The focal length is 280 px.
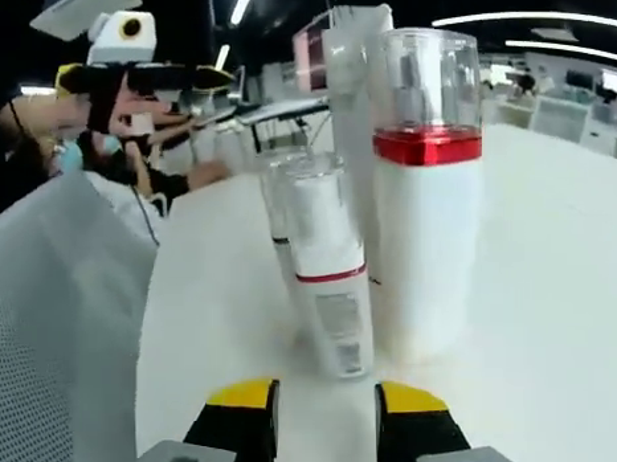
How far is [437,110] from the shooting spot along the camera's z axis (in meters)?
0.085

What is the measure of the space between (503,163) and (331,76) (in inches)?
19.07

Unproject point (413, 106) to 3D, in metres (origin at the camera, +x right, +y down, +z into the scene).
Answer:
(0.037, -0.046, 0.090)

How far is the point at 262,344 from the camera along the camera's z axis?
184 millimetres

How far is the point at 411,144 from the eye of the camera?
0.298 feet

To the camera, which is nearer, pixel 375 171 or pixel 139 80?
pixel 375 171

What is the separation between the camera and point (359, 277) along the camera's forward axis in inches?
4.14

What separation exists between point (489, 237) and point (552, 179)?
289 millimetres

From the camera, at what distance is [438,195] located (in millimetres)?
90

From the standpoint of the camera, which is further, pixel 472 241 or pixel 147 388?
pixel 147 388

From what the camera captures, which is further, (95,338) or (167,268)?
(167,268)

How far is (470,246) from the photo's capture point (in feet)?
0.341

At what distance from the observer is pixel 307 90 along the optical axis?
823mm

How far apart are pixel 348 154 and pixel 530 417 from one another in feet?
0.596

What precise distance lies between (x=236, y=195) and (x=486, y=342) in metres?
0.455

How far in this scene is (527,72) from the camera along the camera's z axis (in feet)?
8.969

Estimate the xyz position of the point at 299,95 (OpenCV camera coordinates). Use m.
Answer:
(-0.034, -0.452, 0.857)
